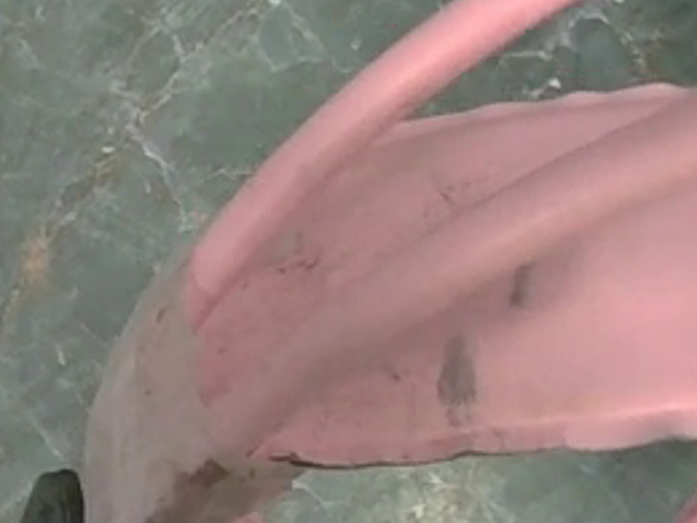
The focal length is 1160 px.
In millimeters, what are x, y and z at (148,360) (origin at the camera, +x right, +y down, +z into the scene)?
(-19, 9, 105)

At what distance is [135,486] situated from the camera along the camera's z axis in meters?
0.104

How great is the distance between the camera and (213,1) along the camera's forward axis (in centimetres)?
42.0

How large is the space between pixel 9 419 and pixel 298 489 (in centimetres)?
11.7

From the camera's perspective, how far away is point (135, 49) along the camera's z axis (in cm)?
42.6

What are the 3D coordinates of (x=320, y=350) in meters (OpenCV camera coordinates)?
(-0.003, 0.008, 0.102)

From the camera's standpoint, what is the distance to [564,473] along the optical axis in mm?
385

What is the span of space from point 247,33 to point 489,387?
1.077 ft

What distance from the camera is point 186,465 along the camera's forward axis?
0.327ft

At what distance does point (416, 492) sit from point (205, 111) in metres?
0.152

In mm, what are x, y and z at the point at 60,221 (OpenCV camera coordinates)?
(-109, -15, 429)

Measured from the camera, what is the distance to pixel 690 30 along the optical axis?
0.386 meters

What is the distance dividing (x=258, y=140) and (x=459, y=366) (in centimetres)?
31.4

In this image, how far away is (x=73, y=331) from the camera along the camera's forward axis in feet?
1.395

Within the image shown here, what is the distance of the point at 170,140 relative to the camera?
0.420 meters

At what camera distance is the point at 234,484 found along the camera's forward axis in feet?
0.334

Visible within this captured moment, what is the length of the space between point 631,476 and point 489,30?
0.991ft

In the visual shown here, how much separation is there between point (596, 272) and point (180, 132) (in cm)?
32.3
